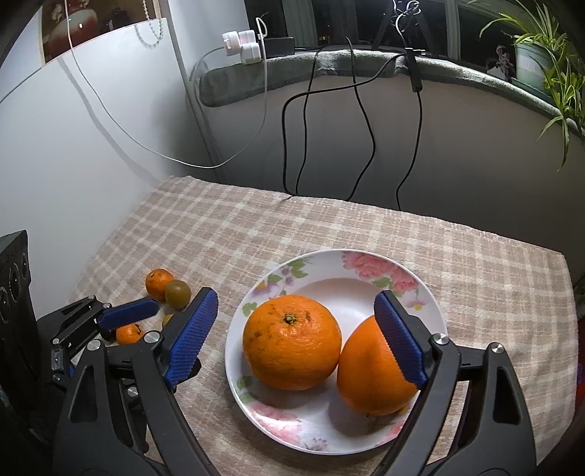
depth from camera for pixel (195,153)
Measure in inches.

20.6

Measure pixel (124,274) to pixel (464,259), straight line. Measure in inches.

18.3

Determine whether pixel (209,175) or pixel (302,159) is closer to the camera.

pixel (302,159)

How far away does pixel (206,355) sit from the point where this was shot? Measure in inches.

7.2

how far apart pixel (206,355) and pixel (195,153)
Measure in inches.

19.7

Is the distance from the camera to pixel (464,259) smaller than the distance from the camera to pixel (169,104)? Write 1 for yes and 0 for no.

1

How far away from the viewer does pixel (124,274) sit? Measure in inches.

10.6

